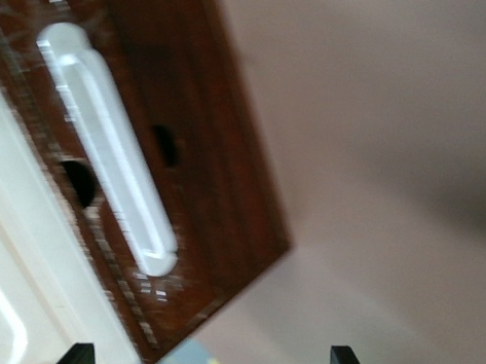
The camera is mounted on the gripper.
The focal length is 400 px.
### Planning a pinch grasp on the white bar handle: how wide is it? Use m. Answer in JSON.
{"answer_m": 0.038}

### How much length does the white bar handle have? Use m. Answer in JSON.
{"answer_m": 0.210}

